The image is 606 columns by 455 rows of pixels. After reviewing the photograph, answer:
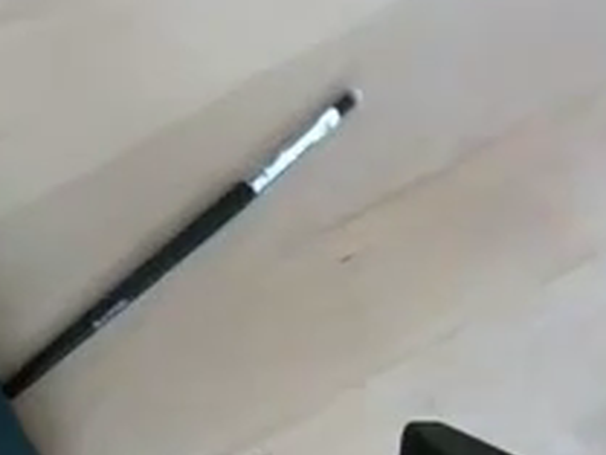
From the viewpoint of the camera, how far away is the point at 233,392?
0.899ft

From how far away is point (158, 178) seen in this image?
0.254m

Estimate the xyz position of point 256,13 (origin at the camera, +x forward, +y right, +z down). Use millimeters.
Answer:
(254, -13, -56)

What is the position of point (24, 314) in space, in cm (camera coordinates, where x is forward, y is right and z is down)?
(25.0, -7.7, 2.4)

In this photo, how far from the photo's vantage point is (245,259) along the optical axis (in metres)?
0.267

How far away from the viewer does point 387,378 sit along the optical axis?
11.34 inches

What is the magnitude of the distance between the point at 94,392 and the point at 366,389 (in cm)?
8.1

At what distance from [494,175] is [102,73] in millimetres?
115

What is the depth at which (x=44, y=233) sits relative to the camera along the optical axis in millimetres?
248

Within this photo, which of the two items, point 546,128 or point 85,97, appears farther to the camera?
point 546,128

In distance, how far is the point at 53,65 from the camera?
0.787 feet

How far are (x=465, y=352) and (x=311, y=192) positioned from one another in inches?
2.75

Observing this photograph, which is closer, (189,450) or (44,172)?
(44,172)

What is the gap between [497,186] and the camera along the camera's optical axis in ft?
0.937

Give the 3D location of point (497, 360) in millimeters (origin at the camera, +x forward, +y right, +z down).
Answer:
(298, 56, 40)

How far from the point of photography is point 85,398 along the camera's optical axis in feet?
0.855

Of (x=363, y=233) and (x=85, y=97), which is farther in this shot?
(x=363, y=233)

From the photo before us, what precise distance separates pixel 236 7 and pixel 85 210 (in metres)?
0.066

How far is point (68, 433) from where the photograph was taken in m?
0.261
